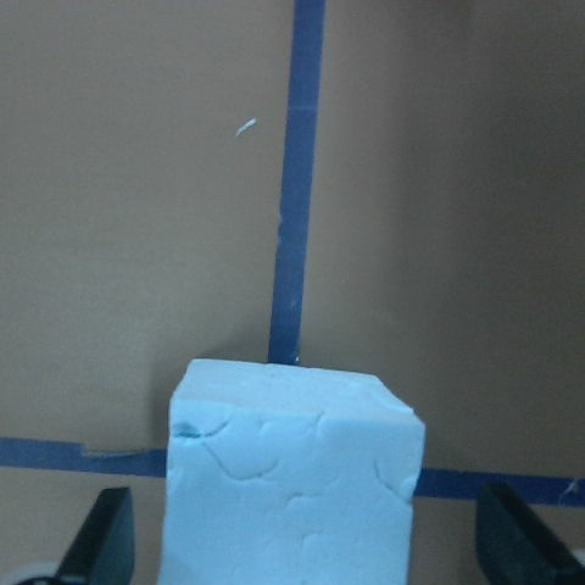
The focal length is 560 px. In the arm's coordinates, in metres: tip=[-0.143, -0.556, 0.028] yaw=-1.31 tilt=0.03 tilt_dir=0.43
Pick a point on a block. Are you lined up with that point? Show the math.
Block: at (295, 462)
Where the gripper would land: (300, 496)
Error right in the picture ≈ -0.003 m
Error up in the picture ≈ 0.020 m
Picture right, in the arm's axes = (cos(yaw), sin(yaw)) = (cos(-1.31), sin(-1.31)) = (0.258, -0.966)
Picture up, in the arm's axes = (-sin(yaw), cos(yaw)) = (0.966, 0.258)
Move = error right · picture right + error up · picture up = -0.003 · (0.258, -0.966) + 0.020 · (0.966, 0.258) = (0.019, 0.008) m
Goal = tip + move = (-0.143, -0.556) + (0.019, 0.008) = (-0.124, -0.548) m
Distance to move = √(0.019² + 0.008²) = 0.021 m
Lined up (within 0.02 m)? 0.021 ≥ 0.02, so no
